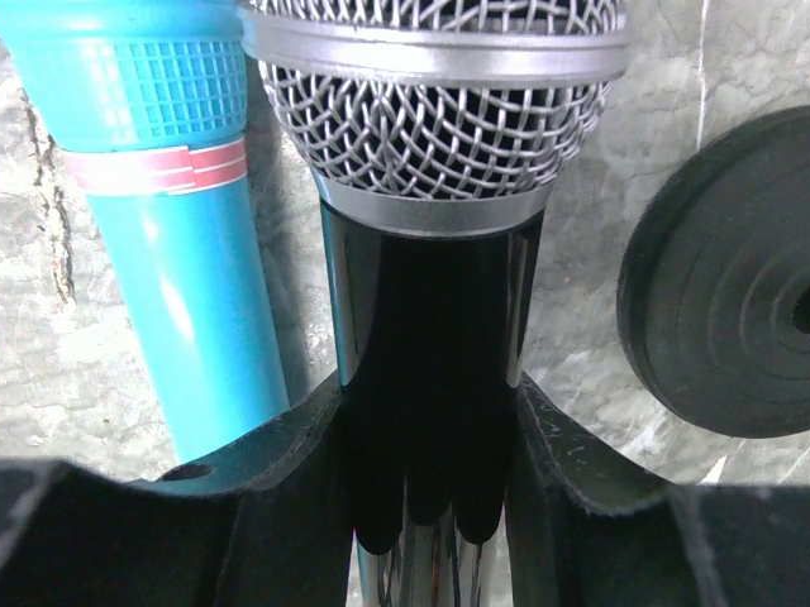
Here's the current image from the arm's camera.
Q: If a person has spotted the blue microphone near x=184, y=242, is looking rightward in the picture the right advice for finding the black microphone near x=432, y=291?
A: Yes.
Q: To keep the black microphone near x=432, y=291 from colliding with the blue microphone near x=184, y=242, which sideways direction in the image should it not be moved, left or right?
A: Left.
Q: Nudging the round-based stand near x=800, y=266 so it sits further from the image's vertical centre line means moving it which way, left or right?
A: Right.
